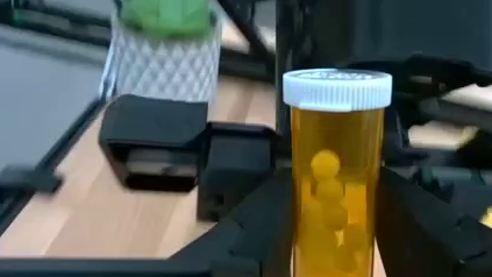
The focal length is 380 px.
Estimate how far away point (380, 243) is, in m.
0.09
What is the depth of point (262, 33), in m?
0.57
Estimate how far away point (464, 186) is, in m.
0.14
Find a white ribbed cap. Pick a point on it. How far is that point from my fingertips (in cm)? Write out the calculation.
Where the fingertips would meet: at (329, 181), depth: about 10.9 cm
White ribbed cap: at (321, 90), depth: about 8.5 cm
Ahead = object depth - fingertip depth = 8.5 - 10.9 = -2.4 cm
Right of the fingertips: about -0.4 cm
Down from the fingertips: about -2.5 cm
Total distance = sqrt(ahead^2 + right^2 + down^2) = sqrt((-2.4)^2 + (-0.4)^2 + (-2.5)^2) = 3.5 cm
